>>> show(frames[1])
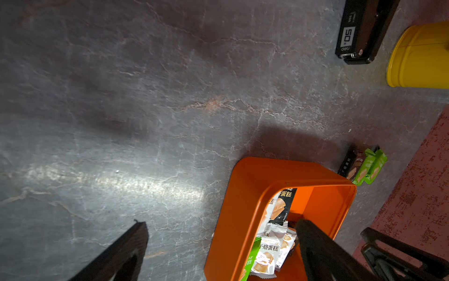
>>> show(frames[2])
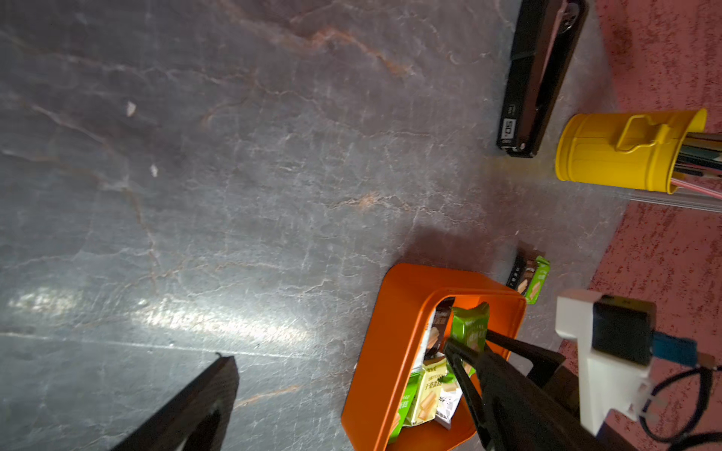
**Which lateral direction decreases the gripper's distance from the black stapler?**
Right.

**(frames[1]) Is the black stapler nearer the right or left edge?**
Right.

